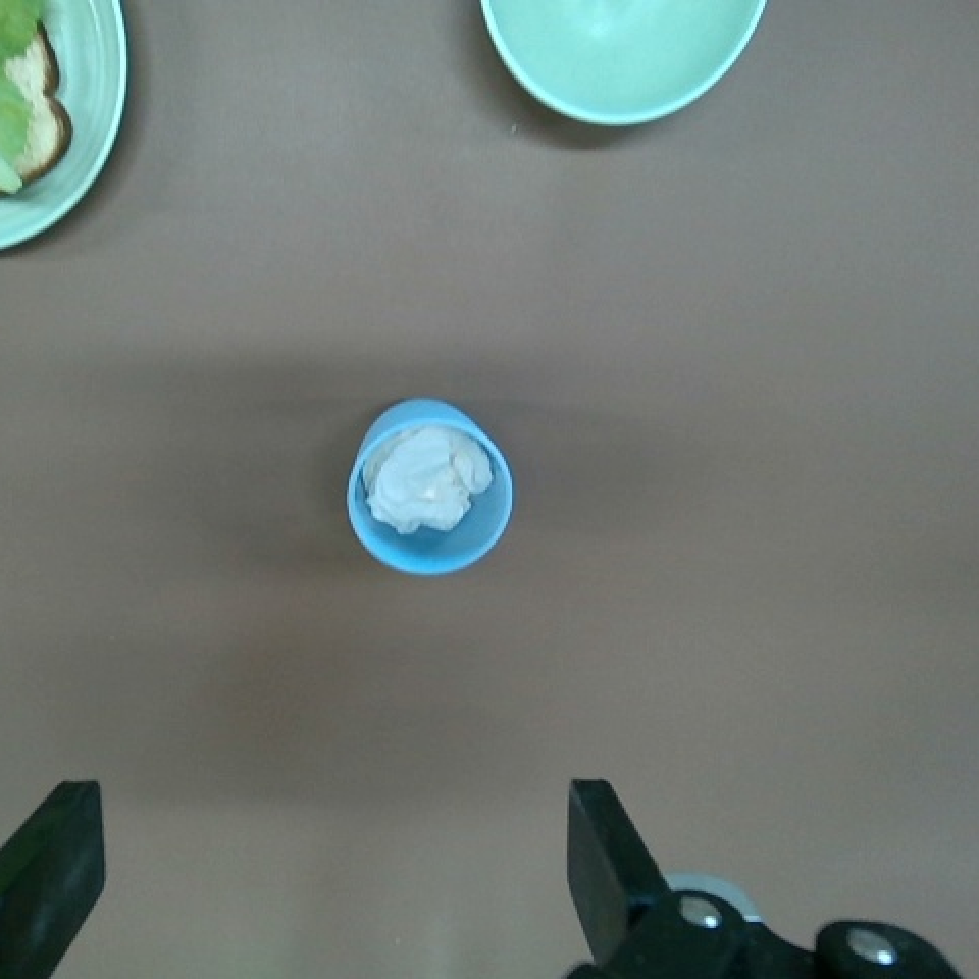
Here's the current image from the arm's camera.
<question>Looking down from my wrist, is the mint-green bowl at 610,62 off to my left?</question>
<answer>No.</answer>
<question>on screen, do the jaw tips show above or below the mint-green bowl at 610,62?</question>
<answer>Below.</answer>
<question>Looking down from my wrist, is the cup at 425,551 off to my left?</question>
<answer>No.</answer>
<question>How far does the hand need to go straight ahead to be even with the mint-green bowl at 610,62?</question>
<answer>25.7 cm.</answer>
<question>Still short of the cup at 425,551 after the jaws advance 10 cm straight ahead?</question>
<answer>Yes.</answer>
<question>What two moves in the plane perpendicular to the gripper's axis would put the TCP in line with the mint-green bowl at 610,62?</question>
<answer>Right 12.3 cm and up 26.2 cm.</answer>
